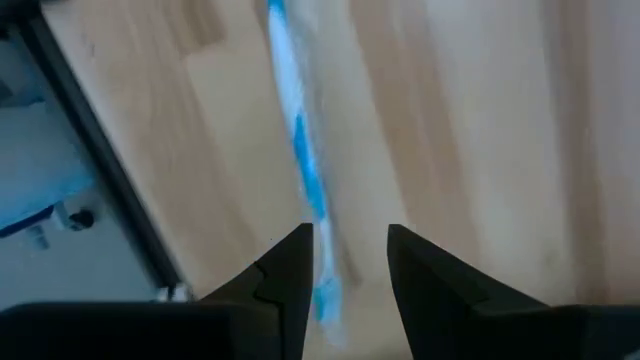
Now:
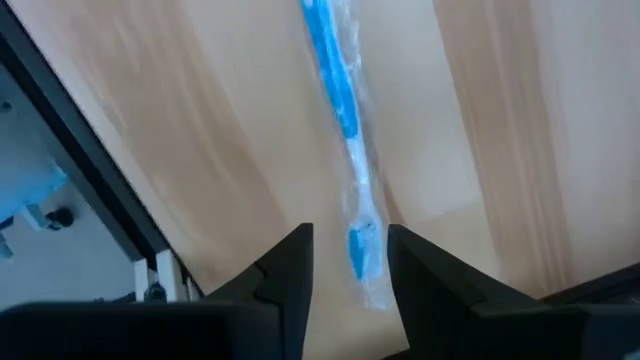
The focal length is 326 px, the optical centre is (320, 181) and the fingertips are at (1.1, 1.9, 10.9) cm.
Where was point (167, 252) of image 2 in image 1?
[183, 286]
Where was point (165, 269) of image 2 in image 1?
[180, 297]
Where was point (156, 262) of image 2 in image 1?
[174, 293]
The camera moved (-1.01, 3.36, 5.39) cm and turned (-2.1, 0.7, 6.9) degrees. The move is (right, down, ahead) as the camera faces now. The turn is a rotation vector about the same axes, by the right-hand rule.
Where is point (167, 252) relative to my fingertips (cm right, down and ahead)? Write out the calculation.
Match in image 1: (183, 286)
Lens distortion: small
Without the rotation = (183, 286) rotated by (2.1, -0.7, -6.9) degrees = (193, 289)
Disparity in y = 289 - 252 = 37 px
Pixels from centre = 289 - 181 = 108 px
Depth = (focal length · move down - pixels from centre · move ahead) / disparity = (326 · 3.36 - 108 · 5.39) / 37 = (1095.36 - 582.12) / 37 = 513.24 / 37 = 13.9 cm
Right of the camera = (x - centre x) · depth / focal length = (167 - 320) · 13.9 / 326 = -6.5 cm
Down from the camera = (y - centre y) · depth / focal length = (252 - 181) · 13.9 / 326 = 3.0 cm
From the fingertips = (right, down, depth) - fingertips = (-6.5, 3.0, 13.9) - (1.1, 1.9, 10.9) = (-7.6, 1.1, 3.0) cm
Would the fingertips close on that exact spot? no
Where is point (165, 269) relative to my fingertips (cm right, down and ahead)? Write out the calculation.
Match in image 1: (180, 297)
Lens distortion: small
Without the rotation = (180, 297) rotated by (2.1, -0.7, -6.9) degrees = (191, 300)
Disparity in y = 300 - 269 = 31 px
Pixels from centre = 300 - 181 = 119 px
Depth = (focal length · move down - pixels from centre · move ahead) / disparity = (326 · 3.36 - 119 · 5.39) / 31 = (1095.36 - 641.41) / 31 = 453.95 / 31 = 14.6 cm
Right of the camera = (x - centre x) · depth / focal length = (165 - 320) · 14.6 / 326 = -6.9 cm
Down from the camera = (y - centre y) · depth / focal length = (269 - 181) · 14.6 / 326 = 3.9 cm
From the fingertips = (right, down, depth) - fingertips = (-6.9, 3.9, 14.6) - (1.1, 1.9, 10.9) = (-8.0, 2.0, 3.7) cm
Would the fingertips close on that exact spot? no
